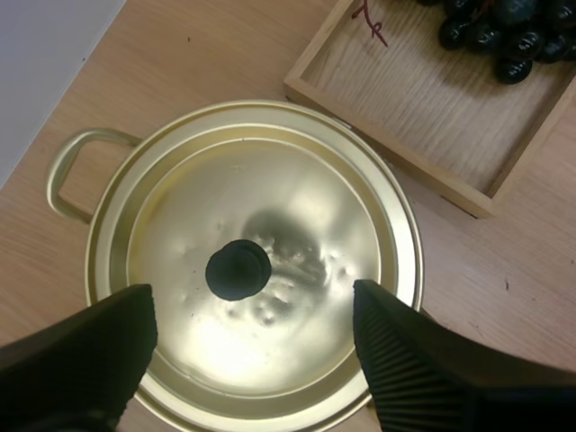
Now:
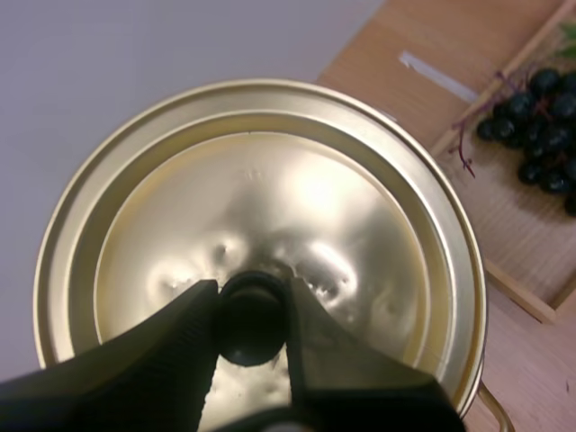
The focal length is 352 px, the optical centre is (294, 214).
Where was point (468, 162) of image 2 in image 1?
[377, 26]
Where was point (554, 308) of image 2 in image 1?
[491, 197]
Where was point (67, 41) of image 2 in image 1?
out of view
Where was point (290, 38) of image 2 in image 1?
out of view
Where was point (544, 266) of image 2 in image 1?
[477, 150]
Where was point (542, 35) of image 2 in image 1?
out of view
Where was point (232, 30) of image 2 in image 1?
out of view
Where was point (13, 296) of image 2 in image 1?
out of view
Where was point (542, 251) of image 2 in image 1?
[472, 132]
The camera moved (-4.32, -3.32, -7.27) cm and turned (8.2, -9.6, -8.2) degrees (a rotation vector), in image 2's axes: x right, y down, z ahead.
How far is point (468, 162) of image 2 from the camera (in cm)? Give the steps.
In image 1: (377, 26)
Lens distortion: small
Without the rotation = (377, 26) rotated by (-8.2, 9.6, 8.2) degrees = (458, 95)
Disparity in y = 95 - 162 = -67 px
Pixels from centre = 95 - 214 = -119 px
Depth = (focal length * move down - pixels from centre * move ahead) / disparity = (352 * (-3.32) - (-119) * (-7.27)) / (-67) = (-1168.64 - 865.13) / (-67) = -2033.77 / (-67) = 30.4 cm
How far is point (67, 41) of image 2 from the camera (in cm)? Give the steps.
In image 1: out of view, so can't triangulate
Estimated depth: about 47.7 cm
